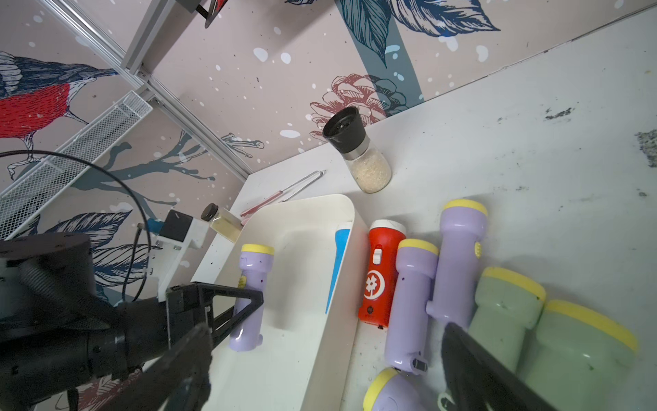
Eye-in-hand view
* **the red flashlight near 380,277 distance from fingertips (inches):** 7.4
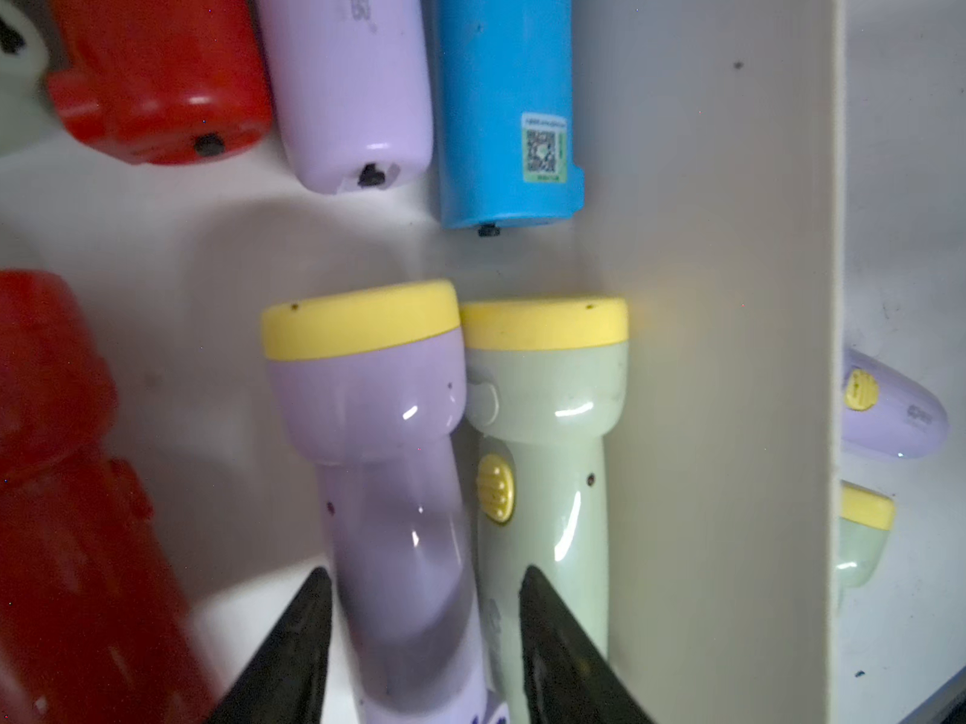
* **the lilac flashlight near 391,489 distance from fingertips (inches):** 1.0
